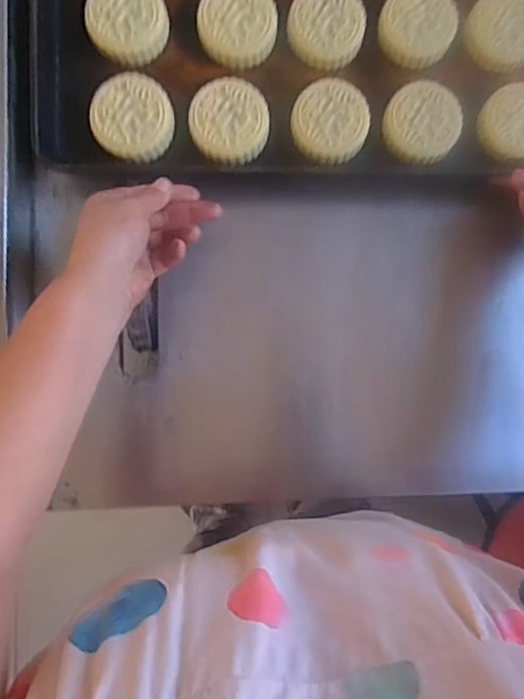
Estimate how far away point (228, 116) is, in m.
0.486
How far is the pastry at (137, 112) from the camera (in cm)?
49.1
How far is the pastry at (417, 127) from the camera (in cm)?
51.1
